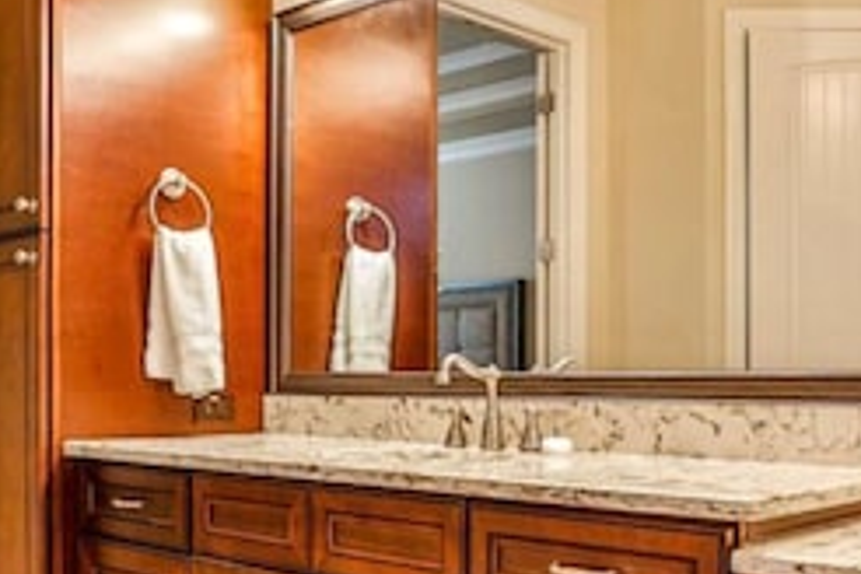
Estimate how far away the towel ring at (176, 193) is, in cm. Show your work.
Opposite edges: (145, 199), (210, 199)
Physical size ≈ 15.5 cm
Apparent size = 210 − 145 = 65 px
Focal length ≈ 1130 px
Distance = focal length × physical size ÷ apparent size = 1130 × 15.5 ÷ 65 = 269.5 cm
